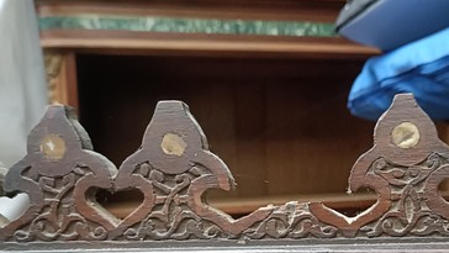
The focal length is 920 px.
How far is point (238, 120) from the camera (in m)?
2.265
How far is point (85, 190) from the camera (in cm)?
120.0
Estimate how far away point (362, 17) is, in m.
1.542
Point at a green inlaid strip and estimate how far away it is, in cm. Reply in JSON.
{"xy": [189, 25], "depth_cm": 186.5}
